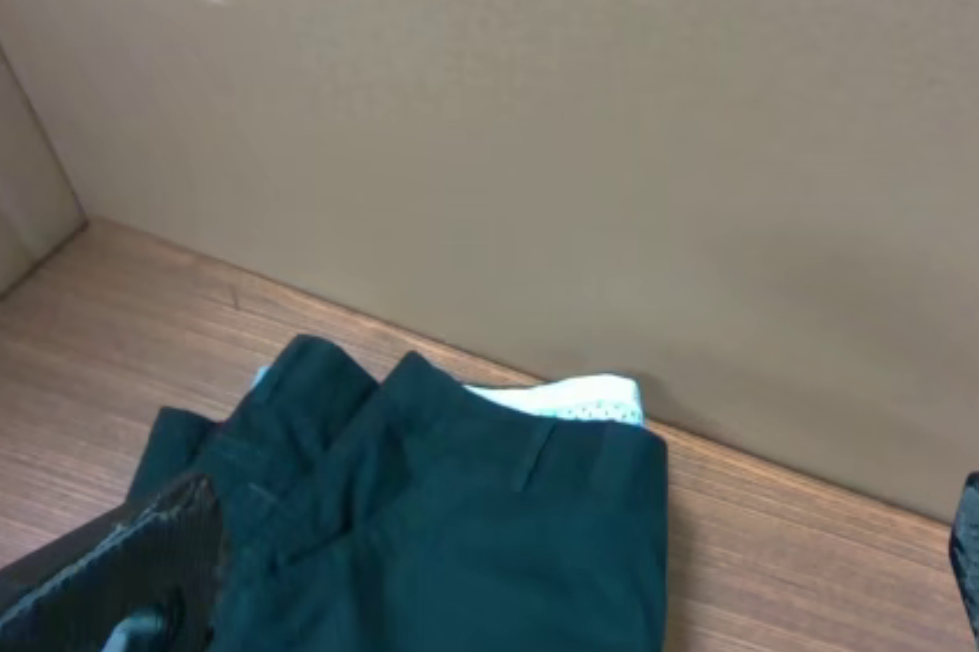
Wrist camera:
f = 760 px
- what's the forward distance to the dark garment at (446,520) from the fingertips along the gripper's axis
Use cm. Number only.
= 22.7
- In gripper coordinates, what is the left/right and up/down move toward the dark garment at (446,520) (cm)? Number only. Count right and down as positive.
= [-8.0, 24.0]
